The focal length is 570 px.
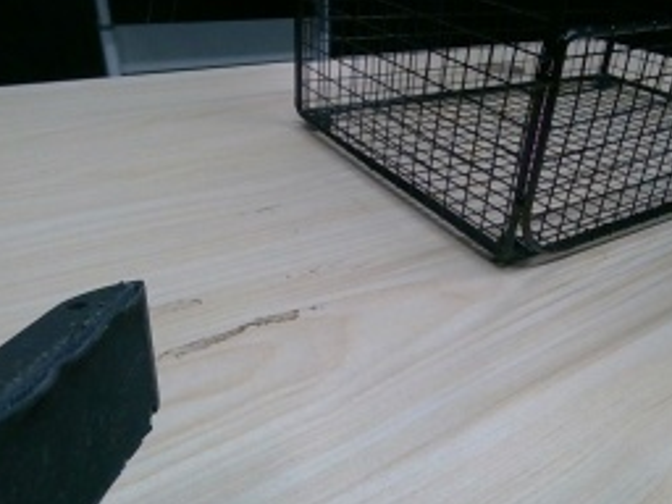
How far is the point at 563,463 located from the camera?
0.163m

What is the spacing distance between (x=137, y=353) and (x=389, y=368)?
0.124 meters

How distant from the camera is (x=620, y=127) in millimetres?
421

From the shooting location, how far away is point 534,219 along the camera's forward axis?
288mm

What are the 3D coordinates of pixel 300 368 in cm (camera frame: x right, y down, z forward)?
(-1.2, 4.0, 19.8)

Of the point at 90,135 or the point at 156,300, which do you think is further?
the point at 90,135

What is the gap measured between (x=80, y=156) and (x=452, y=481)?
292 mm

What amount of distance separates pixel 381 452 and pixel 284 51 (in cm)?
163.6

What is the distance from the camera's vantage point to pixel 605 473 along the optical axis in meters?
0.159

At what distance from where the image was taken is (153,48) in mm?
1566

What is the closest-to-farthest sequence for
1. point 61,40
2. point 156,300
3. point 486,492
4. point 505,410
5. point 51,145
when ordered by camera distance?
point 486,492
point 505,410
point 156,300
point 51,145
point 61,40

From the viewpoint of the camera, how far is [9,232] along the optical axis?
27.4 cm

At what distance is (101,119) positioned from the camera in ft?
1.328

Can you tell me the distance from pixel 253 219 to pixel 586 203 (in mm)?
181

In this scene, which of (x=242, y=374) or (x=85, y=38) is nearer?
(x=242, y=374)

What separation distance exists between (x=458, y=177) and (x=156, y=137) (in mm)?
194

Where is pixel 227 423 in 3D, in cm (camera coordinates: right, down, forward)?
(-3.3, 5.3, 17.7)

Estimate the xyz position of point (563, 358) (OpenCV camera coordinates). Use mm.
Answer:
(83, 39, 202)

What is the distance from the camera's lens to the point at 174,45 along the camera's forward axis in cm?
157.9

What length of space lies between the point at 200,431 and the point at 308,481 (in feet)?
0.124

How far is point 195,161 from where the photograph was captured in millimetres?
346

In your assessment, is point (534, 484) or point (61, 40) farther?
point (61, 40)

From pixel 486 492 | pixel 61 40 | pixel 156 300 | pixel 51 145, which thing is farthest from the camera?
pixel 61 40
